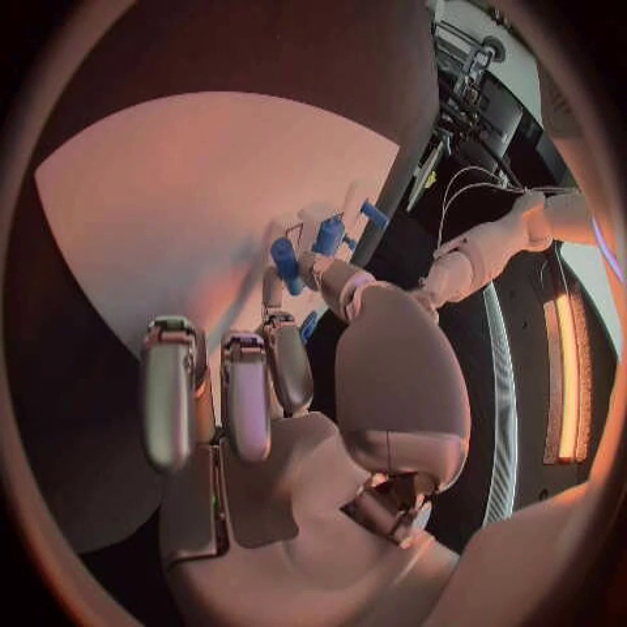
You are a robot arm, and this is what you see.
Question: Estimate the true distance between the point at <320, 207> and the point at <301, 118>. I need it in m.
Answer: About 0.072 m apart.

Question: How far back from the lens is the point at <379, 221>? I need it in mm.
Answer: It's roughly 228 mm from the lens.

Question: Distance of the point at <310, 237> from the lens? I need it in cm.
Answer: Maybe 14.4 cm.

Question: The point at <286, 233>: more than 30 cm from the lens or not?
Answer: No.

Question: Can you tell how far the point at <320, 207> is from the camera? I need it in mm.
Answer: 150 mm from the camera.

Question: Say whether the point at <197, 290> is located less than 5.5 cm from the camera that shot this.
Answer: No.

